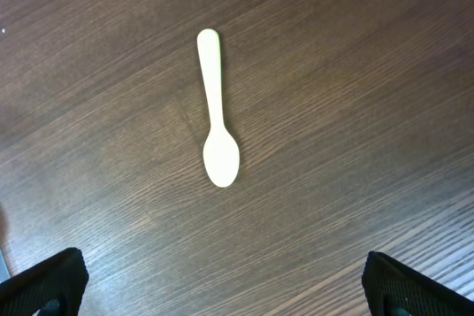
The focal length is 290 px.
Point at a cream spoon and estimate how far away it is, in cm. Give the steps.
Location: (220, 159)
Endpoints: (214, 30), (223, 187)
Size in pixels = sqrt((223 - 214)**2 + (187 - 30)**2) = 157 px
Actual size ~ 15.8 cm
Depth = focal length * actual size / size in pixels = 290 * 15.8 / 157 = 29.2 cm
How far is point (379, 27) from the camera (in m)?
0.279
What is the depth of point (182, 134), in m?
0.286
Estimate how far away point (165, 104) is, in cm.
29.3
